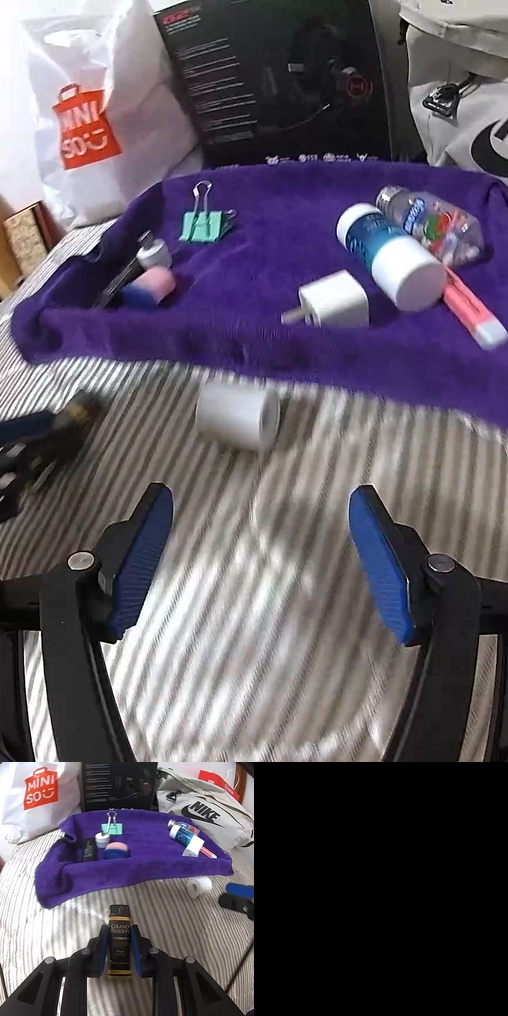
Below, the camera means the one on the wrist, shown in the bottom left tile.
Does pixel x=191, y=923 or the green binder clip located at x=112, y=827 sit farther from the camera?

the green binder clip located at x=112, y=827

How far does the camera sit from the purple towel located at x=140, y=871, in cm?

about 14.8 centimetres

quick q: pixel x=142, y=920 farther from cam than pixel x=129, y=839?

no

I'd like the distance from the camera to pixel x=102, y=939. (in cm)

about 9.3 centimetres

